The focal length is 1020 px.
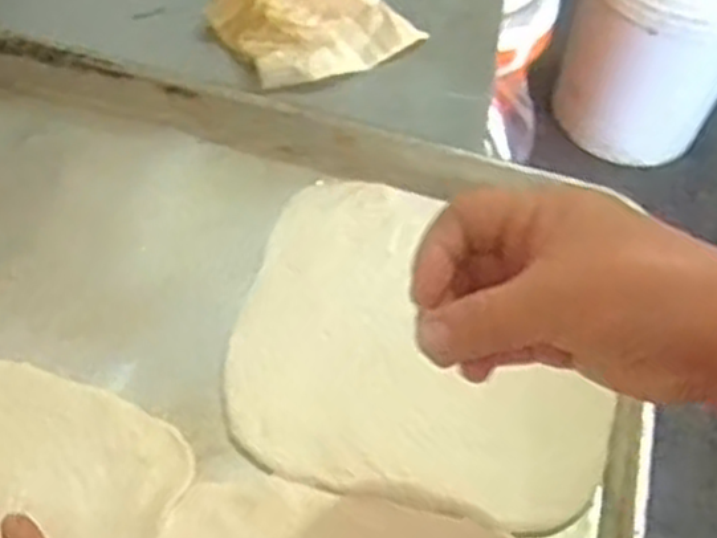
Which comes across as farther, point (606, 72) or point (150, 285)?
point (606, 72)

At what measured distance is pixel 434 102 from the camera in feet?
2.365

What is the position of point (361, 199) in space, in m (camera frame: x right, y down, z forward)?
(0.001, -0.039, 0.566)

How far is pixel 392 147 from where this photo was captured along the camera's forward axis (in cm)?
57.0

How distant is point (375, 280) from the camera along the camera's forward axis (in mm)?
537

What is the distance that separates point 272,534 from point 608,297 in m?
0.188

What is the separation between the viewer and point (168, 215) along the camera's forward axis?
551mm

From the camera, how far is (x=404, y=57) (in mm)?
724

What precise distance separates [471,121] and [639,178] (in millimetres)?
1210

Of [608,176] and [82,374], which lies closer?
[82,374]

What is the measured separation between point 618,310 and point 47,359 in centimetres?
27.6

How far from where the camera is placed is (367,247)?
549 mm

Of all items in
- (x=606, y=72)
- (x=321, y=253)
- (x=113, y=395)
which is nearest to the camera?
(x=113, y=395)

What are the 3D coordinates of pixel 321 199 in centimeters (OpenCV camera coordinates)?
(-2.1, -3.9, 56.4)

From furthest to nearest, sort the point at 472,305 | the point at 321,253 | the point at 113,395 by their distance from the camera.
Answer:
the point at 321,253 → the point at 113,395 → the point at 472,305

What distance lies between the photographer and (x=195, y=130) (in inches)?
23.26

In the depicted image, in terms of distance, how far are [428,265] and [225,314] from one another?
16.5cm

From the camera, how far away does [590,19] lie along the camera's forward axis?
5.362 feet

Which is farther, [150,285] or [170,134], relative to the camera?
[170,134]

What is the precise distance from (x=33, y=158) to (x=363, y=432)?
246 millimetres

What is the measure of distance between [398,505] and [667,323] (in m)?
0.165

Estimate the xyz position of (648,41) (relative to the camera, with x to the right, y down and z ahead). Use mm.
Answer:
(460, -361, 1635)

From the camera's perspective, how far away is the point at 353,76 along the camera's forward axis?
714 millimetres
